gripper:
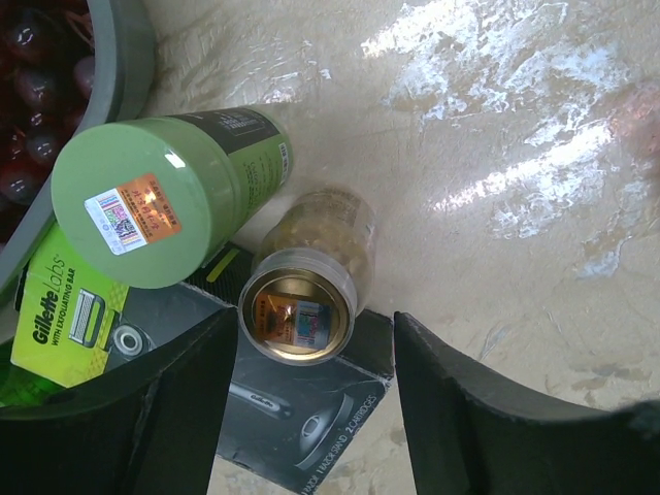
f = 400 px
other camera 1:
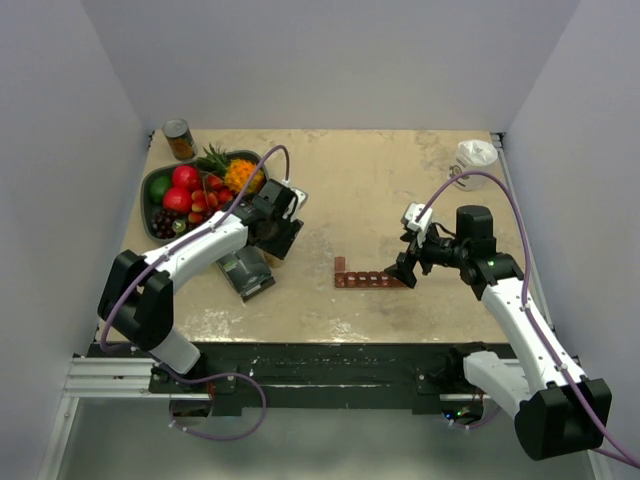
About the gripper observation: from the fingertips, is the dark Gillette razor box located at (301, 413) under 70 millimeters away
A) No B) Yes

A)

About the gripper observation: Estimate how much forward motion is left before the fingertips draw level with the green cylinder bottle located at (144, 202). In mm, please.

5 millimeters

